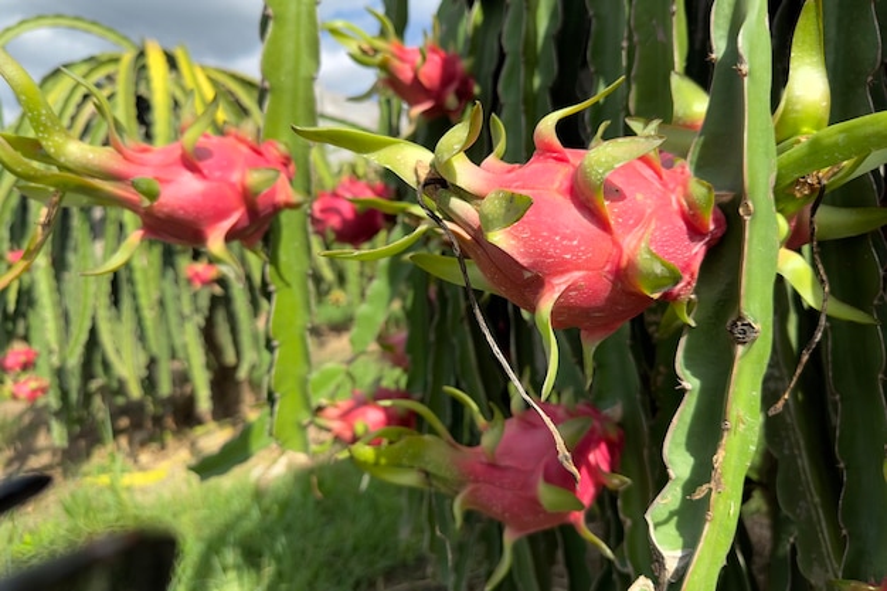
how wide the pink dragon fruit at (580, 226) is? roughly 10.4 centimeters
wondering how long the blurred dragon fruit in background at (411, 70) is Best guess, 12.8 centimeters.
Determine the length of the ripe pink fruit at (509, 471). close to 15.4 centimeters
Hey, which is nearer the camera, the ripe pink fruit at (509, 471) or the pink dragon fruit at (580, 226)? Looks like the pink dragon fruit.
Please report the distance between the lens and the blurred dragon fruit in background at (411, 70). I'd estimate 96.1 centimeters.
